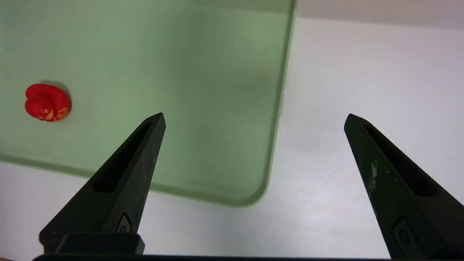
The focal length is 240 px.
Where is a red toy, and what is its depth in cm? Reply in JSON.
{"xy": [47, 102], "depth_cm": 27.2}
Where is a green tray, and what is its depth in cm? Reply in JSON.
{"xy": [217, 72], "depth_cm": 27.9}
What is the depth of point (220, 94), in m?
0.280
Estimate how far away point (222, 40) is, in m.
0.277
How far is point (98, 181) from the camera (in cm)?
7.6
